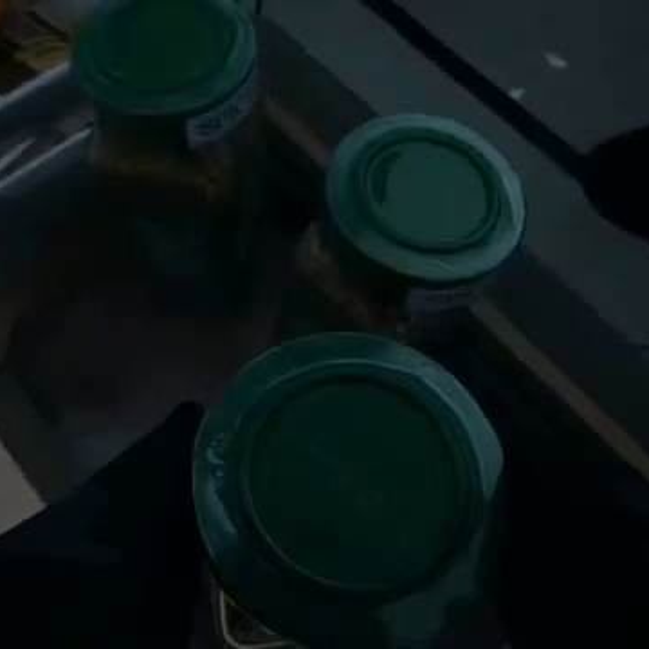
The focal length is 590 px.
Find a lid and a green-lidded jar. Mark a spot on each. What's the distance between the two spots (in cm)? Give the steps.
Lid: at (244, 539), depth ≈ 7.7 cm
Green-lidded jar: at (347, 478), depth ≈ 7.9 cm
Gap across the image ≈ 1.6 cm
Depth gap = 7.9 − 7.7 = 0.2 cm
Total distance = √(gap across the image² + depth gap²) = √(1.6² + 0.2²) = 1.6 cm
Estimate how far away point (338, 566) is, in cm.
7.5
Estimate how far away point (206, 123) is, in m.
0.136
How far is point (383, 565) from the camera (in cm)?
7.5
